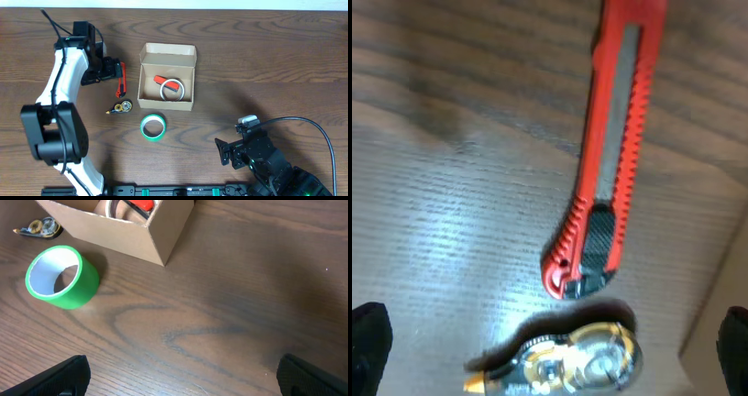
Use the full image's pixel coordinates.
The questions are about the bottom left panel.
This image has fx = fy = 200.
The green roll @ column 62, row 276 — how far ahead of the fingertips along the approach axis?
Approximately 251 mm.
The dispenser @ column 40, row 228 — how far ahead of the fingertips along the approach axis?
Approximately 319 mm.
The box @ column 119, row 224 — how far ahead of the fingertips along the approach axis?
Approximately 188 mm.
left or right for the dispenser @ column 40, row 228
The answer is left.
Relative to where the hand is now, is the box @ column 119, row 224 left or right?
Hmm, left.
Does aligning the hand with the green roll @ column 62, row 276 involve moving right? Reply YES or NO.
NO
